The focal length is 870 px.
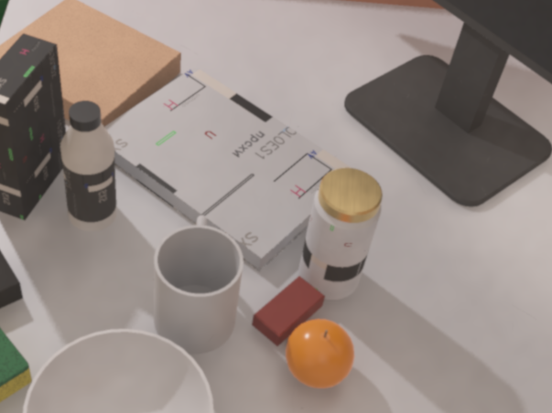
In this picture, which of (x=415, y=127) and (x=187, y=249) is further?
(x=415, y=127)

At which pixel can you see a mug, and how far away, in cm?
(198,272), 86.6 cm

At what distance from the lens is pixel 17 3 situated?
1148mm

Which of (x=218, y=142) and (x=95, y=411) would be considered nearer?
(x=95, y=411)

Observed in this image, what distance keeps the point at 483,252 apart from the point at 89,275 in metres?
0.423

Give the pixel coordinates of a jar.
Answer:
(340,231)

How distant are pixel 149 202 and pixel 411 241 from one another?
11.39 inches

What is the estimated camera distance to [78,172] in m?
0.847

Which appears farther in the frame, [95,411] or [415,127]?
[415,127]

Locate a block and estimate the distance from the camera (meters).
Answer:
(287, 311), 0.854 meters

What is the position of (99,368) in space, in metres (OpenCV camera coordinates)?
(-0.161, 0.148, 0.789)

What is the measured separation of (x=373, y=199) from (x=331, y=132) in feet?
0.872

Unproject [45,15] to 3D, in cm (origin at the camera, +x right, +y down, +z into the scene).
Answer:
(-29.0, -24.0, 108.5)

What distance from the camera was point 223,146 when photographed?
3.233 feet

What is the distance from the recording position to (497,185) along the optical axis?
101.2 cm

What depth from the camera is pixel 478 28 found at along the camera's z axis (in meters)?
0.962

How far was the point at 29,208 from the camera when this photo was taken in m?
0.916

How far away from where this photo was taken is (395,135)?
104.7 cm

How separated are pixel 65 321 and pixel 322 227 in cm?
26.7

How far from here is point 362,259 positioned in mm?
851

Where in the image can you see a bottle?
[89, 169]
